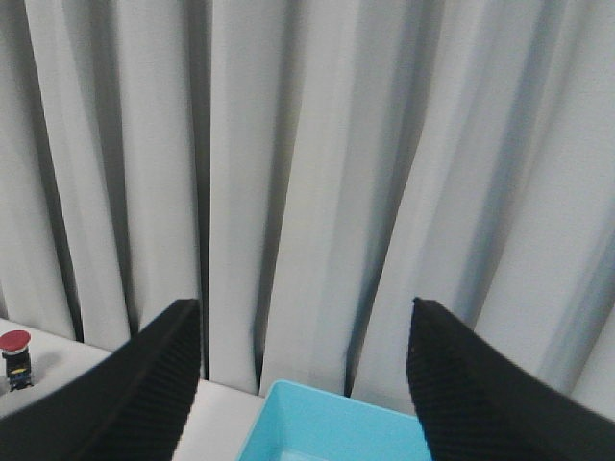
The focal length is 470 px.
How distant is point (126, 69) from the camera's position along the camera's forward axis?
519 mm

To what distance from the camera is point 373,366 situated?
1.973 ft

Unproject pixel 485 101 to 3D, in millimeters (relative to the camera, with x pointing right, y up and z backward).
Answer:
(169, 110, -443)

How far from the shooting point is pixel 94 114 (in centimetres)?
56.6

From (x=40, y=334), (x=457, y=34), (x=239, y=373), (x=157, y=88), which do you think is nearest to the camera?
(x=457, y=34)

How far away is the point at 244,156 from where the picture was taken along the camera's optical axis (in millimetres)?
525

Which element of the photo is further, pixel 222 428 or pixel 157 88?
pixel 222 428

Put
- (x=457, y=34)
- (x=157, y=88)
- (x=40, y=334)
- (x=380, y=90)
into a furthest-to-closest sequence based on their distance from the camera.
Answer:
(x=40, y=334) > (x=157, y=88) > (x=380, y=90) > (x=457, y=34)

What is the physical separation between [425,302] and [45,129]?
2.124 feet

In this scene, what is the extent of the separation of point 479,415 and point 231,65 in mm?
451

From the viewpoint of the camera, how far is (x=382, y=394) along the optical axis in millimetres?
626

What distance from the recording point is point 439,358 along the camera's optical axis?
0.096 m

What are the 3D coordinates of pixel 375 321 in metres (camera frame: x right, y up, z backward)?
(0.085, -0.122, -0.568)

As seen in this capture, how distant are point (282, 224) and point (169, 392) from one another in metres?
0.458

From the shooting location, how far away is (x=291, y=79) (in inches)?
20.04

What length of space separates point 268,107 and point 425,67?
0.544 ft

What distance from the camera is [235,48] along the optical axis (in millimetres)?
469

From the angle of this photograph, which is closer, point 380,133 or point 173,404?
point 173,404

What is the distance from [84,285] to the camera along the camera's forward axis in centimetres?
68.2

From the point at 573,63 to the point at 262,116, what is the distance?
0.299m

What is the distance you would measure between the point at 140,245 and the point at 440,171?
0.401 m

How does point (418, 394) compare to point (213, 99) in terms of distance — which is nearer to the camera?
point (418, 394)

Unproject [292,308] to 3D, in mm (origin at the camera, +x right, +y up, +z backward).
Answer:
(-15, -111, -589)
